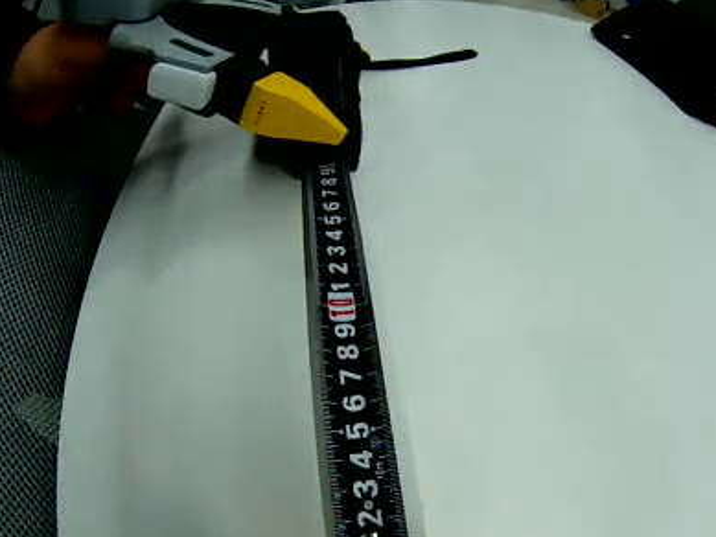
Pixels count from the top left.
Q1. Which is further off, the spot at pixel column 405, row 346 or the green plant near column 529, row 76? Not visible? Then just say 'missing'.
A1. missing

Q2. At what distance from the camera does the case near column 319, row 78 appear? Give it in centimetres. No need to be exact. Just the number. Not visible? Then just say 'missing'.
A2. 20

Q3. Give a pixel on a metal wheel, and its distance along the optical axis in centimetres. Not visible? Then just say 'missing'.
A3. missing

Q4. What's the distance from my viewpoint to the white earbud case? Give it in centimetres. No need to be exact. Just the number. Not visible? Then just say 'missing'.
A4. missing

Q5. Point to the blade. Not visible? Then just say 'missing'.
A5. column 345, row 376

